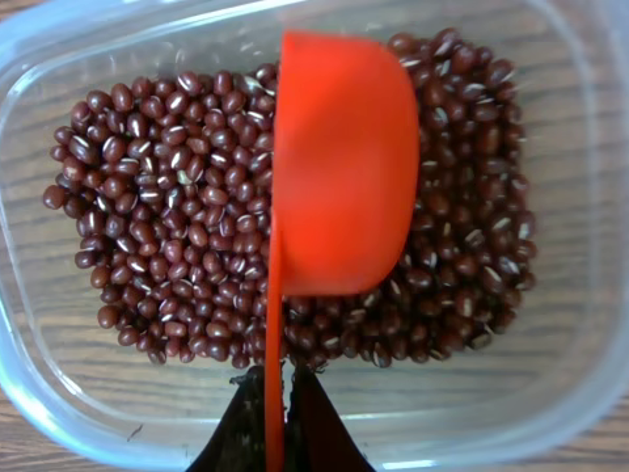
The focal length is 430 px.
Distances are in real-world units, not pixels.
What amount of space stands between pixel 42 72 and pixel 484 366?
211 millimetres

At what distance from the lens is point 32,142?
17.1 centimetres

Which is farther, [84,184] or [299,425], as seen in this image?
[84,184]

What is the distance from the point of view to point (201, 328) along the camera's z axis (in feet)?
0.441

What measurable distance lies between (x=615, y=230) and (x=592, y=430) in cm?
7.9

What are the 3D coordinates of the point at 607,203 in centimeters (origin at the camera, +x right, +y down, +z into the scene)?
(10.1, -1.1, 15.2)

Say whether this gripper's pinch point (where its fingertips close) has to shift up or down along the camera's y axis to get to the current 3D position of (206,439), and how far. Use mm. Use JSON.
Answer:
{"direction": "down", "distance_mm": 58}

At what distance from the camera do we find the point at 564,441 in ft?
0.562

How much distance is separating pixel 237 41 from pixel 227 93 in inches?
1.69

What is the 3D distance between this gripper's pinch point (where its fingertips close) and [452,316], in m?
0.052

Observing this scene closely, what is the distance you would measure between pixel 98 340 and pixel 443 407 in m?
0.151

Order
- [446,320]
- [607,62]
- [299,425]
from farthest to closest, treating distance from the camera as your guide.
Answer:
[607,62]
[446,320]
[299,425]

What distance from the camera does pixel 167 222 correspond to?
0.130m

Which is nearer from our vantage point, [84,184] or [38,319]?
[84,184]

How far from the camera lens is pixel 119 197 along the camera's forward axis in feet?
0.421

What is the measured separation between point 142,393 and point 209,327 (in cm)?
8.4

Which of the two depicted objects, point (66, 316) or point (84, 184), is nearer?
point (84, 184)

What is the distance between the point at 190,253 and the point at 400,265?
63mm

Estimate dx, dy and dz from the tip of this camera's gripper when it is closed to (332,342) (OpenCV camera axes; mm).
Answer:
(11, -3, 32)

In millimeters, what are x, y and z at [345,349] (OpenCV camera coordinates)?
(9, 33, 126)

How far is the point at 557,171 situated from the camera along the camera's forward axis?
0.497 ft

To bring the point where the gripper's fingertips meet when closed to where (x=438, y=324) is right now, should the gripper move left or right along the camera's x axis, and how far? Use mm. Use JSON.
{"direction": "right", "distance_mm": 40}

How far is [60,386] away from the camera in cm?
19.4

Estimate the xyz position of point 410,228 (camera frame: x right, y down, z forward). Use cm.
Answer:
(2.8, -0.2, 12.5)

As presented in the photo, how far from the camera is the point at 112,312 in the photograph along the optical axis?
0.444 ft

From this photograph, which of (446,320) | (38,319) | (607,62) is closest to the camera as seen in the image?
(446,320)

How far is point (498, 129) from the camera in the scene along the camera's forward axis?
11.6cm
